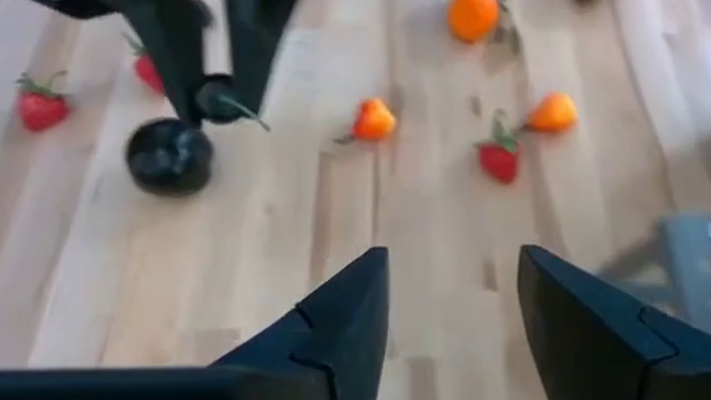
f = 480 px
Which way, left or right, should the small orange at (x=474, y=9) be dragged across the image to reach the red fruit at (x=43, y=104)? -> left
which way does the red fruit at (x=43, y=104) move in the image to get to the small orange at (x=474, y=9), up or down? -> up
